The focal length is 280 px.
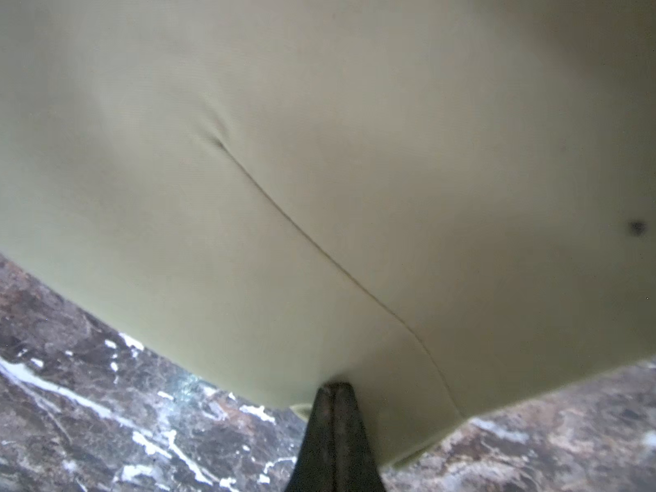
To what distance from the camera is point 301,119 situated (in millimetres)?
75

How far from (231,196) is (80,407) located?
129mm

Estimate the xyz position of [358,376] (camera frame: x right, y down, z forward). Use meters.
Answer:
(0.011, 0.042, 0.095)

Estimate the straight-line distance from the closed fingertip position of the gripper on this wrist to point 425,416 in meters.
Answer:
0.03

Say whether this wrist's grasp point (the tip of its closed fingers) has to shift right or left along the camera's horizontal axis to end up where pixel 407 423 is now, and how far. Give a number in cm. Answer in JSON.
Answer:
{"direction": "right", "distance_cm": 2.6}

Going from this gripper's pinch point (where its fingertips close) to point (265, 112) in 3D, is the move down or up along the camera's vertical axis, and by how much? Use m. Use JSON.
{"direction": "up", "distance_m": 0.084}

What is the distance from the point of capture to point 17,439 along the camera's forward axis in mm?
146

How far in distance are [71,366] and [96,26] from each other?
0.12 meters

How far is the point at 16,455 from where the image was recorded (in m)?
0.15

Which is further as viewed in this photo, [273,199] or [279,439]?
[279,439]

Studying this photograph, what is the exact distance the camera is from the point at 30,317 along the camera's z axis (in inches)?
4.68

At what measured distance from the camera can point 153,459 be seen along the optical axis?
0.13 metres

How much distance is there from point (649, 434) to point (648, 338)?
4.0cm

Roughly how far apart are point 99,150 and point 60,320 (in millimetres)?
78

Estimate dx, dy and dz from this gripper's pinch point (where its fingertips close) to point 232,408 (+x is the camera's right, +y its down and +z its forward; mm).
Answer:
(-42, 13, 21)

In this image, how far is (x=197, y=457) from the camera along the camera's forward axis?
0.422 feet

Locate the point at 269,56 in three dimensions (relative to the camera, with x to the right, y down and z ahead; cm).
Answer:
(-1.5, -4.6, 7.1)

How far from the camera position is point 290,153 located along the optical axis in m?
0.08

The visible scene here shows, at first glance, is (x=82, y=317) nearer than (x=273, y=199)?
No

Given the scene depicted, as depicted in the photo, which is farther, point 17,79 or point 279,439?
point 279,439

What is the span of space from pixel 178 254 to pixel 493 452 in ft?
0.43

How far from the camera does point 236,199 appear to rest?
0.08 metres

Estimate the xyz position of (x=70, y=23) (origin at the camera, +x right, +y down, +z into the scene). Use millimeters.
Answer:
(-67, -54, 74)

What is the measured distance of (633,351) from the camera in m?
0.08

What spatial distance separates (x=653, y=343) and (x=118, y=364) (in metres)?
0.19
